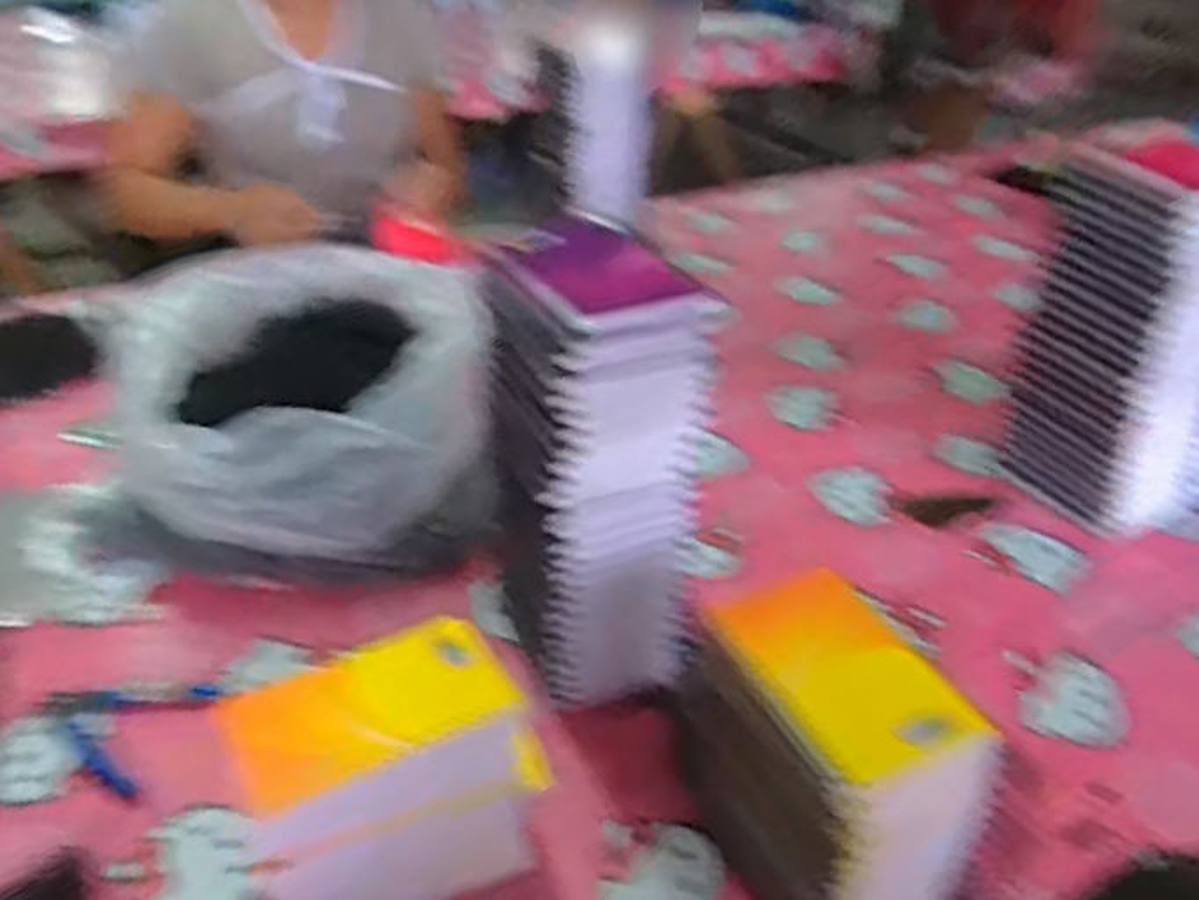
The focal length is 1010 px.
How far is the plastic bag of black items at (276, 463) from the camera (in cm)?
84.5
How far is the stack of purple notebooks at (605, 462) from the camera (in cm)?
63.0
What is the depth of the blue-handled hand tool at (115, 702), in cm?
65.3
